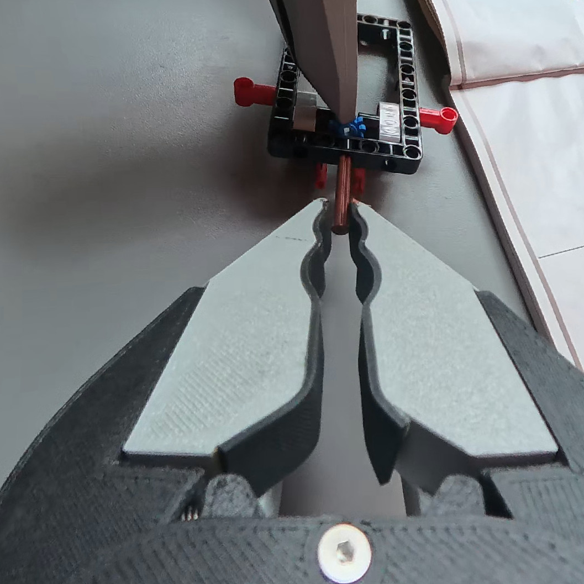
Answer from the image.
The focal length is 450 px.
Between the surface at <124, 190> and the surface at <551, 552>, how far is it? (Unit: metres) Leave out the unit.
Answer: 0.170
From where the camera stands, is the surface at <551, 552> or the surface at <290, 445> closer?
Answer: surface at <551, 552>
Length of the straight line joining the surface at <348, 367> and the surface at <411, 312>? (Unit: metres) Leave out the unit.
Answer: 0.076
